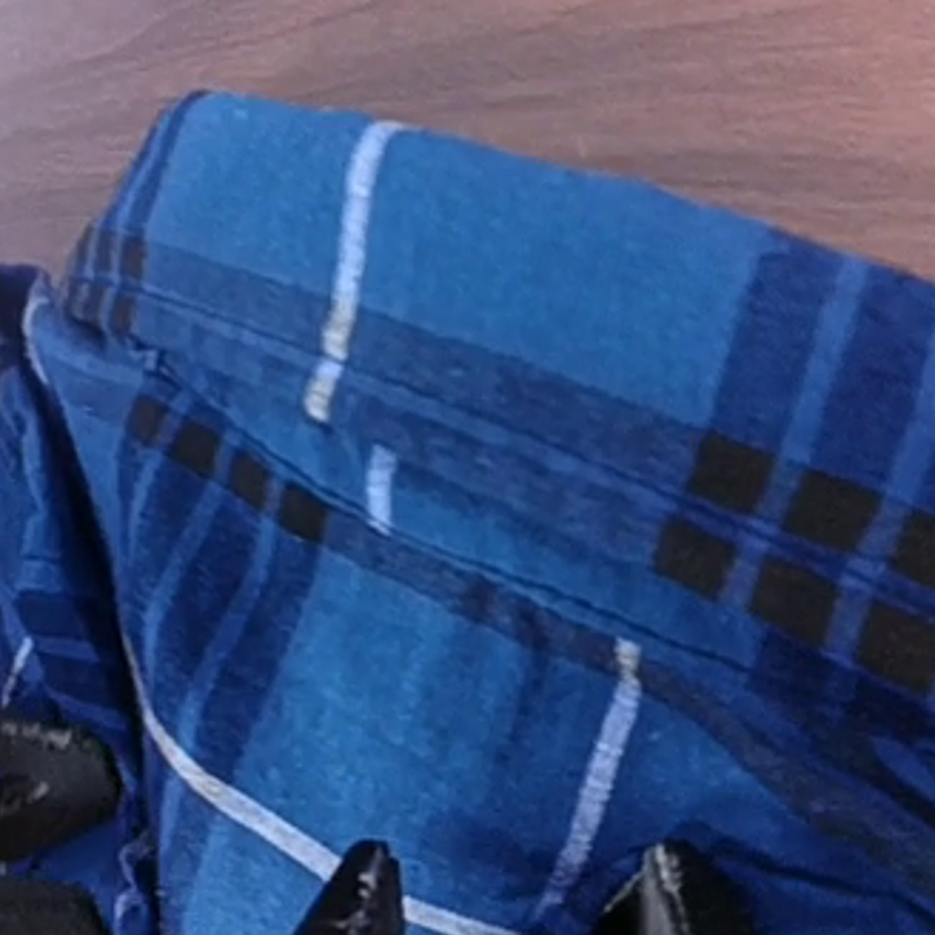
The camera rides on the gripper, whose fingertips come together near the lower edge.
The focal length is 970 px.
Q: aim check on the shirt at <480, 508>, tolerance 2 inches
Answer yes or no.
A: yes
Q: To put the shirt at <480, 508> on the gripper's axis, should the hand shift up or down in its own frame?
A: up
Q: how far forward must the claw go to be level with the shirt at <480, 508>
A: 2.5 centimetres
